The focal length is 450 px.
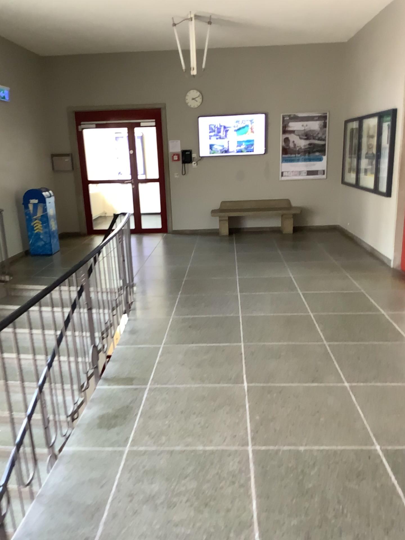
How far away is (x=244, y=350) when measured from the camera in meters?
3.65

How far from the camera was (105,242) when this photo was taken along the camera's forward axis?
12.9 feet

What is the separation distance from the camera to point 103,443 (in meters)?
2.55

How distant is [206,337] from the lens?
12.9ft

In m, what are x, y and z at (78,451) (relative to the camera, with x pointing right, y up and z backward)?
(-0.69, -1.04, -2.48)

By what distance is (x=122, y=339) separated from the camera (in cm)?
394

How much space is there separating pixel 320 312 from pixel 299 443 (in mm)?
2091

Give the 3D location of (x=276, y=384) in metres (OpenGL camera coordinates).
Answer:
(0.52, -0.83, -3.10)

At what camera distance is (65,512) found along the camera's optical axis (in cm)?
206

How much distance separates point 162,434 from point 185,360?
0.94 meters

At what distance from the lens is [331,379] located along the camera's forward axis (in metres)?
3.13

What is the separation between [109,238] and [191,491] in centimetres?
244

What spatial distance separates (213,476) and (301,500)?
45cm

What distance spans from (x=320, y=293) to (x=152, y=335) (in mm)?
2002

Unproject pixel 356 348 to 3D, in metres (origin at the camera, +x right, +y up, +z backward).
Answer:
(1.25, -0.68, -3.61)

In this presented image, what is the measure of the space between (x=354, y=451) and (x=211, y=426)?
2.66 ft

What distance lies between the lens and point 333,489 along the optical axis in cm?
213

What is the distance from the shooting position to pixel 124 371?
3381 mm
